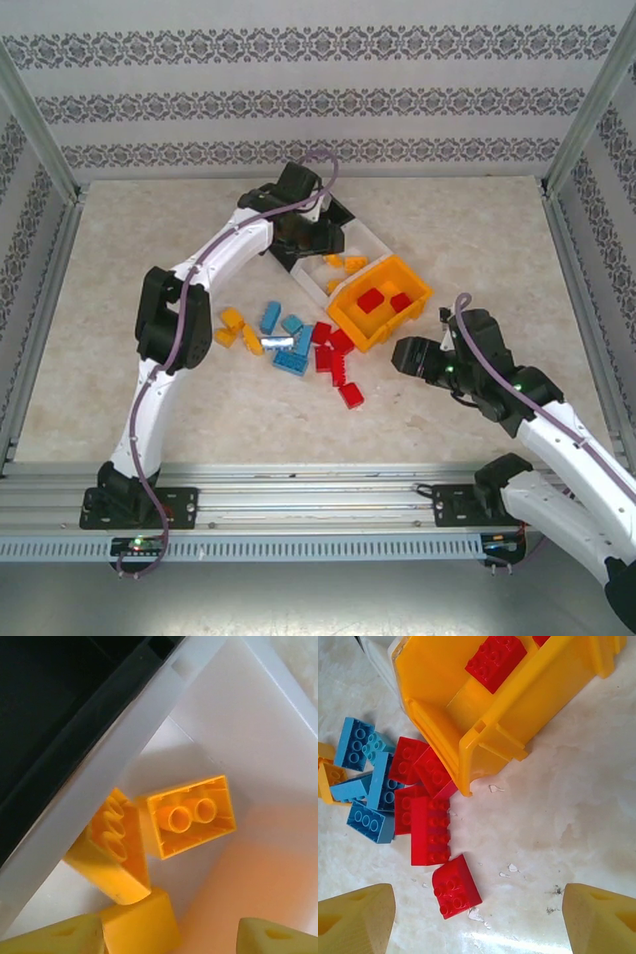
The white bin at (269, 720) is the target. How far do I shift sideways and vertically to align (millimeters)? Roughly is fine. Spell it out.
Right by forty-three millimetres; up by forty-one millimetres.
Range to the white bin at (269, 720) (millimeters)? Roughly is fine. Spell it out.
One hundred fifty millimetres.
